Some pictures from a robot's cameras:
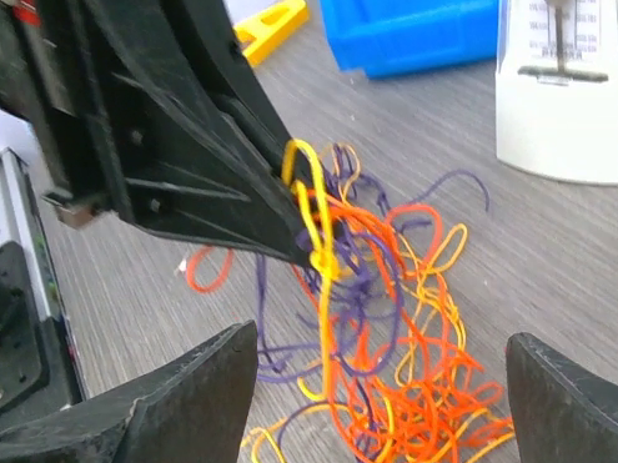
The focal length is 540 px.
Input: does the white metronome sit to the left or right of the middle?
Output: right
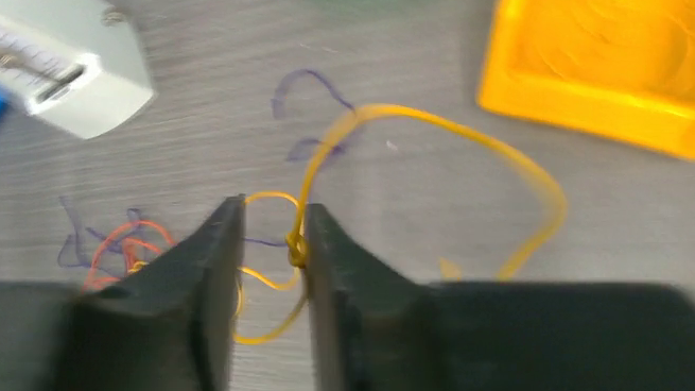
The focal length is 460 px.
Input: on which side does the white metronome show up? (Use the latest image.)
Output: left
